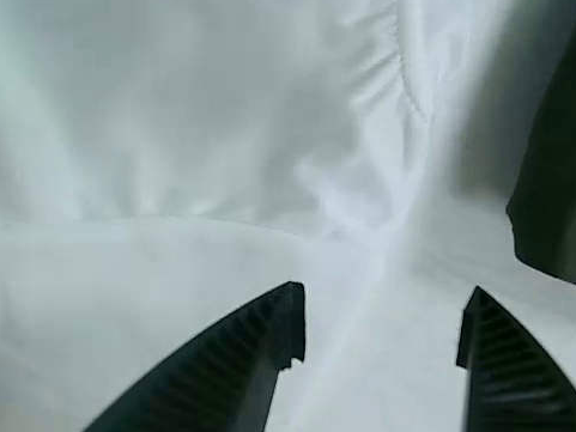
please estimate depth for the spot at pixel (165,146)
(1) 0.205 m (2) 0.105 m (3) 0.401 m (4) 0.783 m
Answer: 1
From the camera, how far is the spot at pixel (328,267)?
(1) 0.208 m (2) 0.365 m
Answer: 1
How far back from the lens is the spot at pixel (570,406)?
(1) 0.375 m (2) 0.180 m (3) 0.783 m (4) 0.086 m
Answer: 4
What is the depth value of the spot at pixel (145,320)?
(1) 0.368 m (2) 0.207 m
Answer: 2
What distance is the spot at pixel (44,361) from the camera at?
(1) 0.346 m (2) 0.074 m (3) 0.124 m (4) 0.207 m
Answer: 4
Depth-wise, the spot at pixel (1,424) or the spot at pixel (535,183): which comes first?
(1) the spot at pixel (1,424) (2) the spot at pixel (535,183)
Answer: 2
